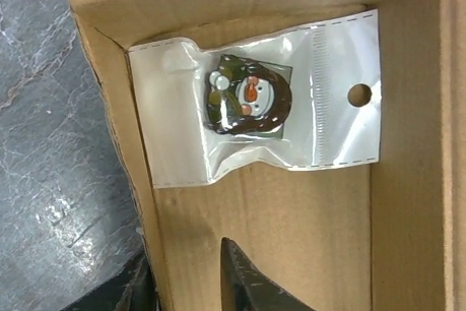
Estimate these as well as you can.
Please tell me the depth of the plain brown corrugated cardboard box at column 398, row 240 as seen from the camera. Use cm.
14.4 centimeters.
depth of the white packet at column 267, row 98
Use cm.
14.3 centimeters.
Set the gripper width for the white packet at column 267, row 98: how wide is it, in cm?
4.6 centimeters.
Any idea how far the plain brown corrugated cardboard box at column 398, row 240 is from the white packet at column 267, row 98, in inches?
2.8 inches.
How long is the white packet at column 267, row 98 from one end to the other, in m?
0.087 meters.
